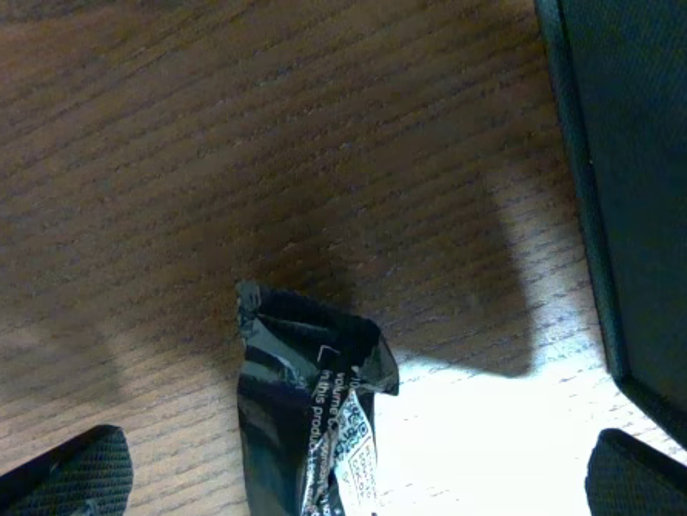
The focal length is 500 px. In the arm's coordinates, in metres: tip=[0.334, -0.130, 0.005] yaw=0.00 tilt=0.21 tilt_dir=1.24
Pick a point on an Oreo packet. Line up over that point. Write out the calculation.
Oreo packet: pixel (318, 367)
Spot straight below the gripper: (350, 455)
Error right in the image ≈ -0.006 m
Error up in the image ≈ 0.021 m
Image right, in the arm's axes = (cos(yaw), sin(yaw)) = (cos(0.00), sin(0.00)) = (1.000, 0.000)
Image up, in the arm's axes = (-sin(yaw), cos(yaw)) = (0.000, 1.000)
Move = error right · image right + error up · image up = -0.006 · (1.000, 0.000) + 0.021 · (0.000, 1.000) = (-0.006, 0.021) m
New position = tip + move = (0.334, -0.130) + (-0.006, 0.021) = (0.328, -0.109) m
Length of the move = √((-0.006)² + 0.021²) = 0.022 m
Already lined up (within 0.02 m)? 0.022 ≥ 0.02, so no
